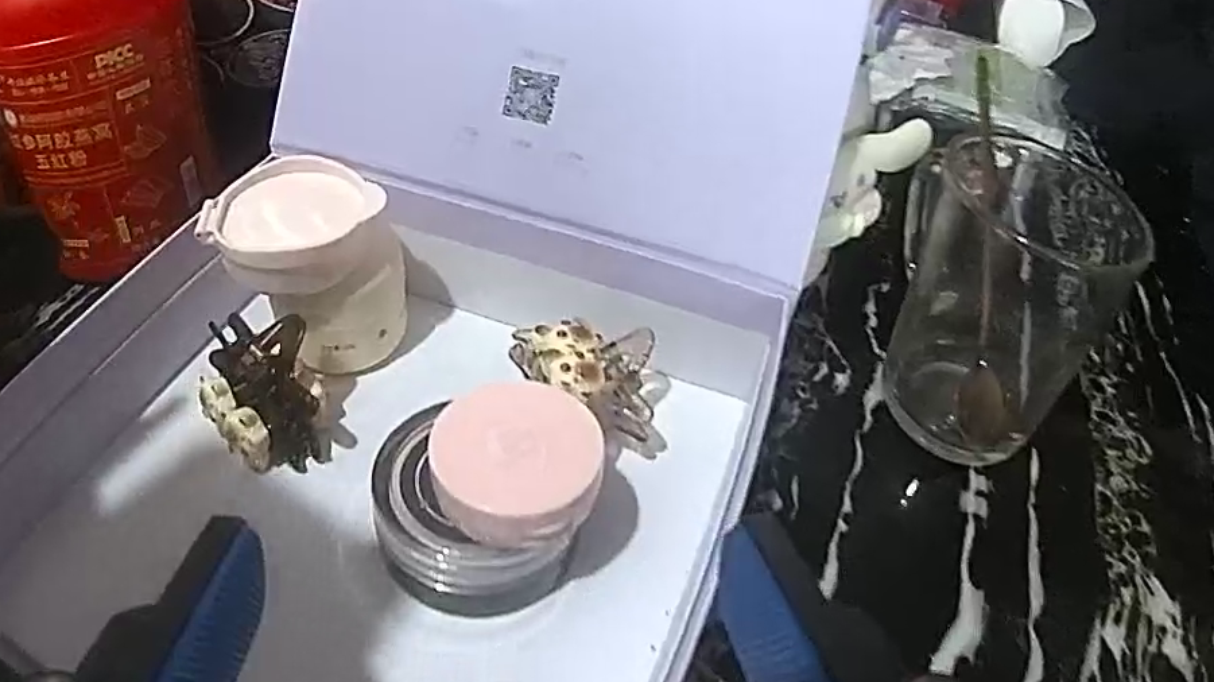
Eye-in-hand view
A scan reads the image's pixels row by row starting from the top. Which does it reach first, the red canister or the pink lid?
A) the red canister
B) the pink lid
A)
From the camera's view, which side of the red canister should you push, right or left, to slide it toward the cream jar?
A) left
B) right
A)
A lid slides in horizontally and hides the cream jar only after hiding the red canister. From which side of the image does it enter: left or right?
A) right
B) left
B)
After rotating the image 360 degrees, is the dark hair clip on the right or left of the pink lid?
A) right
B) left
B)
